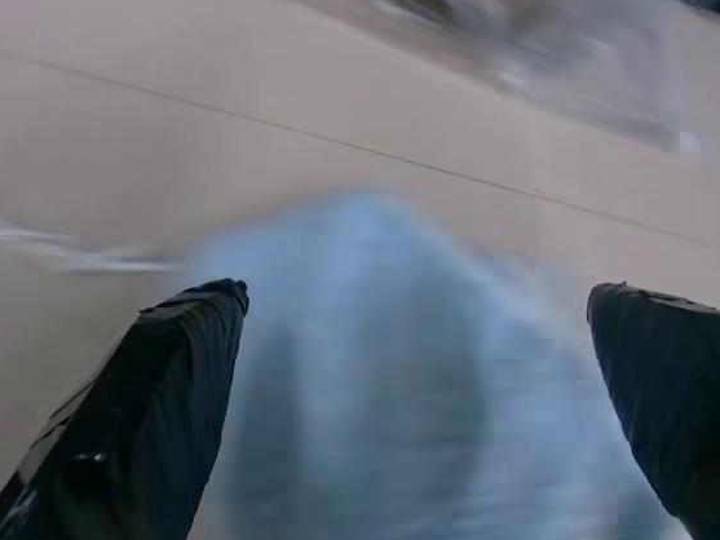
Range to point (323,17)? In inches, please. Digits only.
13.3
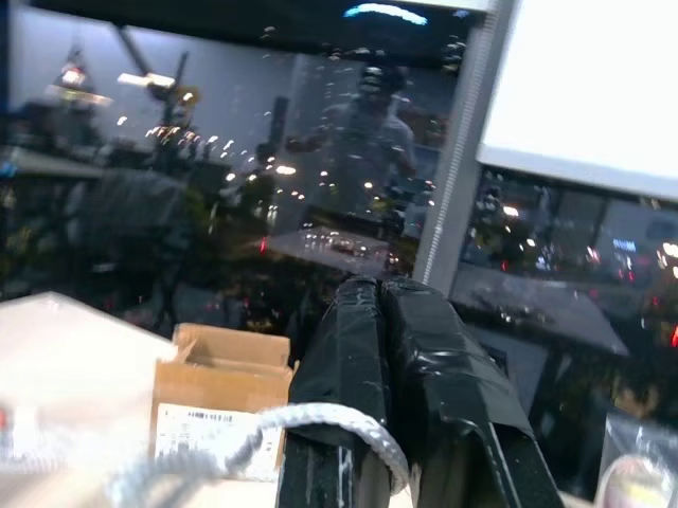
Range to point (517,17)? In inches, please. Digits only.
25.7
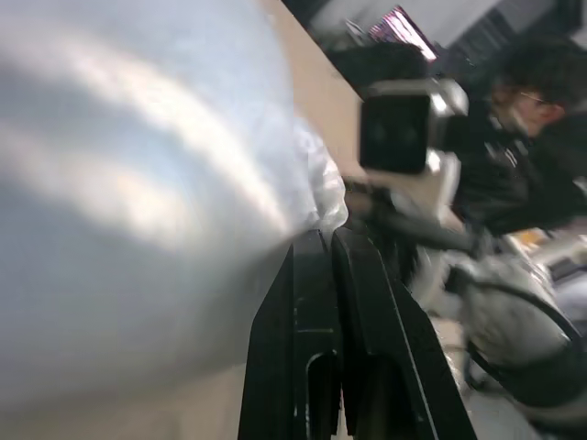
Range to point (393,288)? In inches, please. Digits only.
2.7
